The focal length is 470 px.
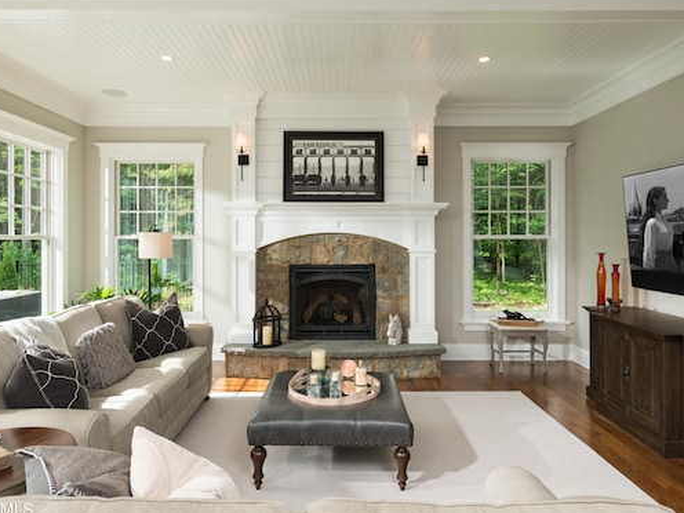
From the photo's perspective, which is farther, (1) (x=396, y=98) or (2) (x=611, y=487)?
(1) (x=396, y=98)

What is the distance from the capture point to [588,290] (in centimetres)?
529

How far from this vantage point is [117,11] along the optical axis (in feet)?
9.01

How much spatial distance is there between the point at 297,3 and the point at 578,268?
4.38 meters

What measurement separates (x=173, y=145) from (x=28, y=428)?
3996 millimetres

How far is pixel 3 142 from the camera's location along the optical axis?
4.34 meters

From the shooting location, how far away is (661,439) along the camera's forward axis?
10.5 ft

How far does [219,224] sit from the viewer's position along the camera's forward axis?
5504 millimetres

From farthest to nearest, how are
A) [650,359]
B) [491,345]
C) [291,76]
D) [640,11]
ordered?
1. [491,345]
2. [291,76]
3. [650,359]
4. [640,11]

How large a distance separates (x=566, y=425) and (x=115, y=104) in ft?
18.2

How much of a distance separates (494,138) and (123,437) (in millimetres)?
4817

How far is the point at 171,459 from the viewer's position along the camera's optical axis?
122 cm

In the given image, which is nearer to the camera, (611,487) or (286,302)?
(611,487)

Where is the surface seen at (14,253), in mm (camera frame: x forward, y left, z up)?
(4499, 3173, 35)

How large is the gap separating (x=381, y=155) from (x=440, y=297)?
1797mm

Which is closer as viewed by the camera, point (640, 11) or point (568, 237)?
point (640, 11)

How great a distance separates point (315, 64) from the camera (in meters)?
4.14

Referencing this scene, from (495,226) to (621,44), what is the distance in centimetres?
235

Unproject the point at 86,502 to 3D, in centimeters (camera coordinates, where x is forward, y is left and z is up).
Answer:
(89, 48, -46)

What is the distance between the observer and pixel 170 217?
558 cm

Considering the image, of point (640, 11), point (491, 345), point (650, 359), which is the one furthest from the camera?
point (491, 345)

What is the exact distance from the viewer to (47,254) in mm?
5015

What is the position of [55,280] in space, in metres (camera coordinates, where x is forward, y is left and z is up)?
(5.09, 3.12, -0.26)
